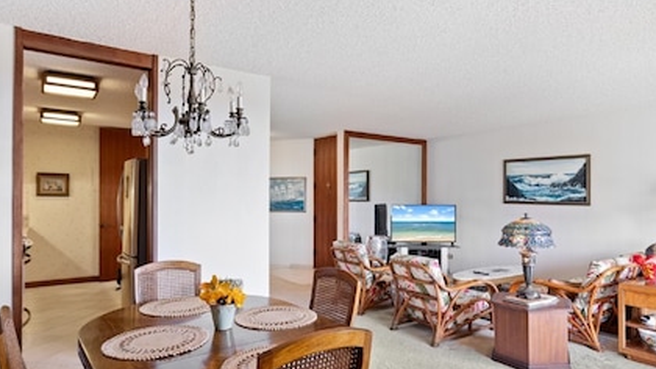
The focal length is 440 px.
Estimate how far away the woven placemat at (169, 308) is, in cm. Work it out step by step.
Opposite edges: (138, 309), (209, 306)
Actual size ≈ 37.1 cm
Size in the image = √((209 − 138)² + (309 − 306)²) = 71 px
Distance = focal length × actual size / size in the image = 440 × 37.1 / 71 = 229.9 cm
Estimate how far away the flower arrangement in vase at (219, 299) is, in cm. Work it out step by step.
Opposite edges: (217, 276), (218, 331)
Actual size ≈ 24.4 cm
Size in the image = √((218 − 217)² + (331 − 276)²) = 55 px
Distance = focal length × actual size / size in the image = 440 × 24.4 / 55 = 195.2 cm
